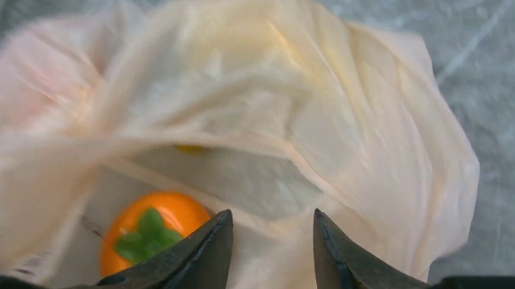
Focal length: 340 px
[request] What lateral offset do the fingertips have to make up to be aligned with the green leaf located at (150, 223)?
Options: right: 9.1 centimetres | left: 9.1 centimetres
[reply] left: 9.1 centimetres
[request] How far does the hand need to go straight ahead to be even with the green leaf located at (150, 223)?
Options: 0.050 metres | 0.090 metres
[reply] 0.050 metres
